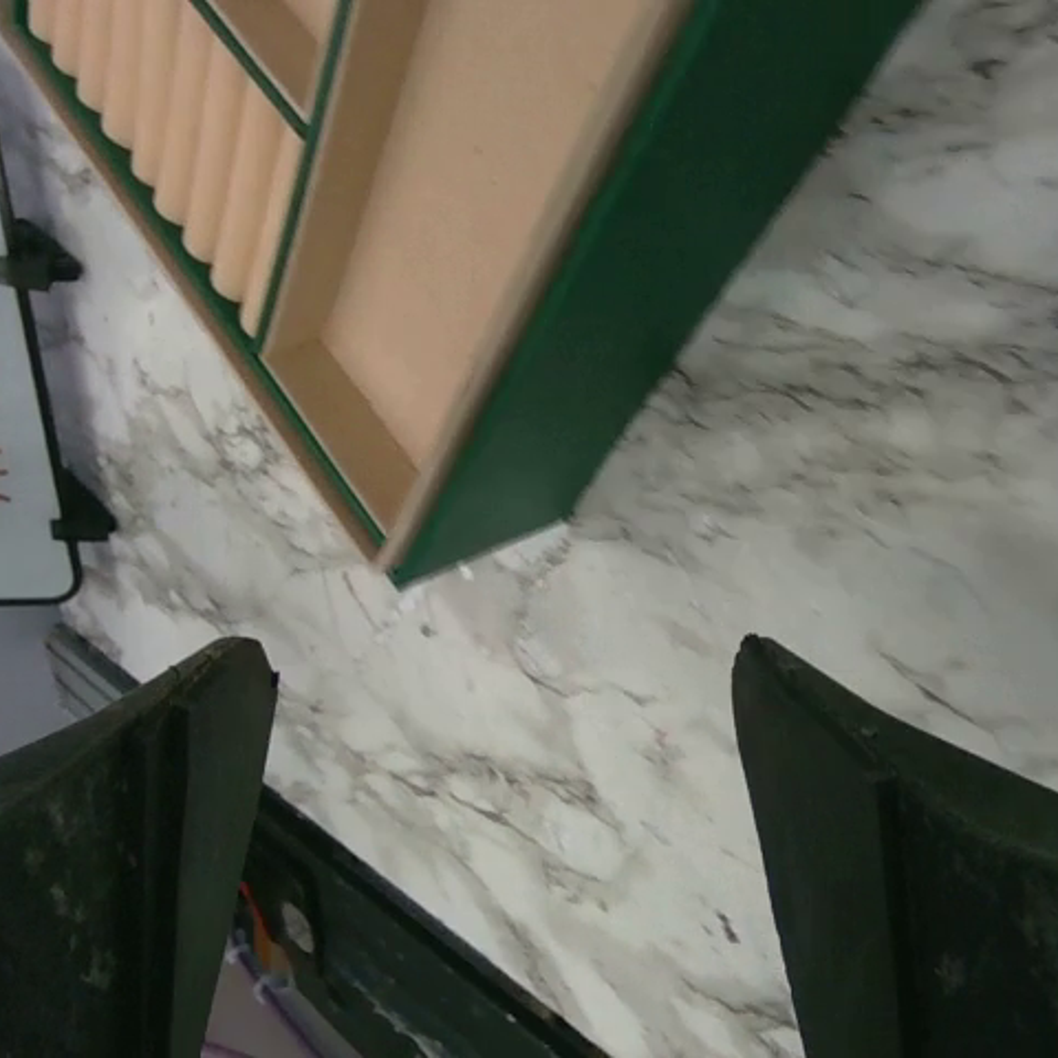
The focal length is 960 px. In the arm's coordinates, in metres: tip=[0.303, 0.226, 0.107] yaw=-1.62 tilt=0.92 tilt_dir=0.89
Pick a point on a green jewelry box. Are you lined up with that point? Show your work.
Green jewelry box: pixel (452, 188)
Spot straight below the gripper: (819, 511)
Offset right in the picture ≈ -0.064 m
Offset up in the picture ≈ 0.066 m
Picture right, in the arm's axes = (cos(yaw), sin(yaw)) = (cos(-1.62), sin(-1.62)) = (-0.049, -0.999)
Picture up, in the arm's axes = (-sin(yaw), cos(yaw)) = (0.999, -0.049)
Move = offset right × picture right + offset up × picture up = -0.064 × (-0.049, -0.999) + 0.066 × (0.999, -0.049) = (0.069, 0.061) m
Target = tip + move = (0.303, 0.226) + (0.069, 0.061) = (0.372, 0.287) m
Length of the move = √(0.069² + 0.061²) = 0.092 m
Lined up (within 0.02 m)? 0.092 ≥ 0.02, so no
